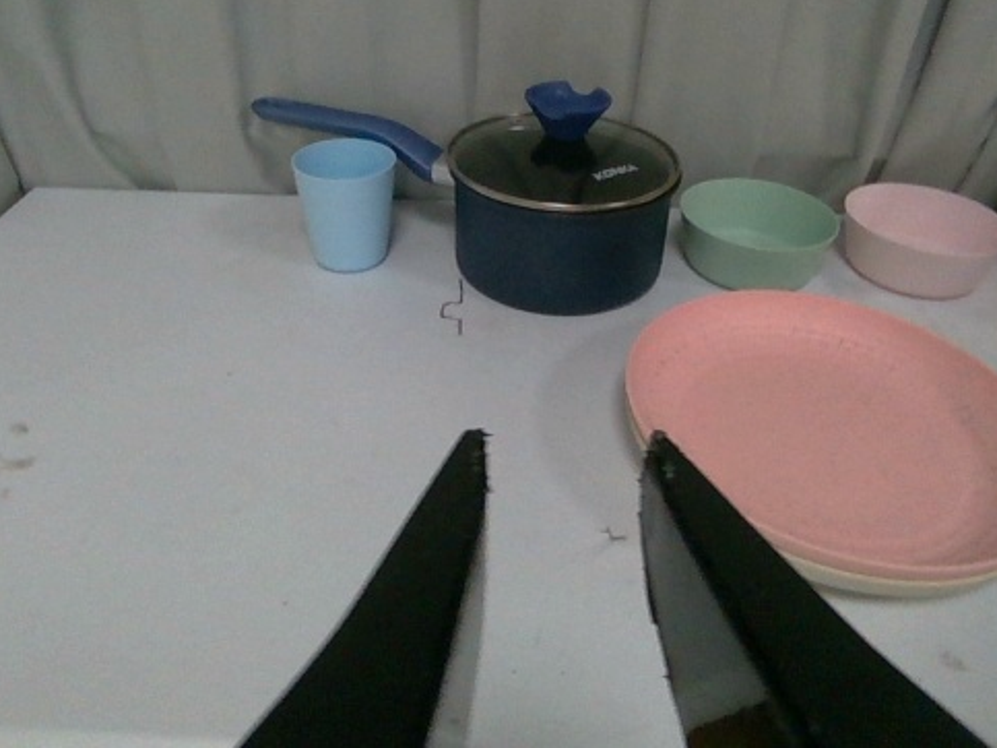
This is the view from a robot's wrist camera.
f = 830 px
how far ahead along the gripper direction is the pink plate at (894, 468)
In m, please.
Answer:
0.252
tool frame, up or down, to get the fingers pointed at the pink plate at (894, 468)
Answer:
down
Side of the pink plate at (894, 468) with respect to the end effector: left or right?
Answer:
right
